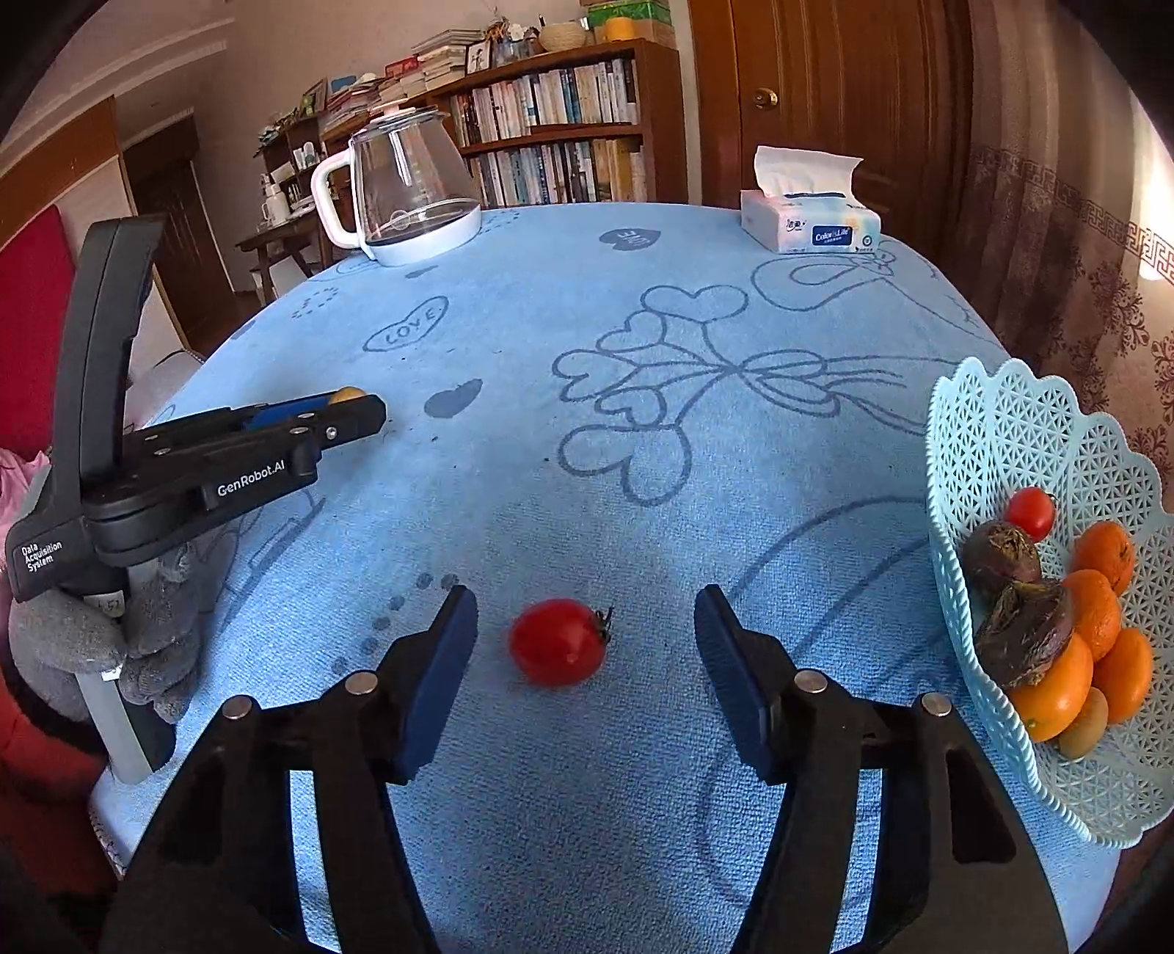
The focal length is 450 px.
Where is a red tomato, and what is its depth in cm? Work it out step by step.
Pixel: (560, 643)
Endpoints: (507, 640), (607, 646)
Size in pixels = √((607 - 507)² + (646 - 640)²) = 100 px
Actual size ≈ 3.0 cm
Distance from the camera = focal length · actual size / size in pixels = 450 · 3.0 / 100 = 13.5 cm
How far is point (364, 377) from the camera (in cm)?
28.3
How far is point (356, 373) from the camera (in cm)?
28.9
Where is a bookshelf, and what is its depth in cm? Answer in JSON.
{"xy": [558, 125], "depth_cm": 104.9}
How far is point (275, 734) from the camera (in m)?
0.058
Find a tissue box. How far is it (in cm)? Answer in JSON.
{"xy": [811, 221], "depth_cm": 32.8}
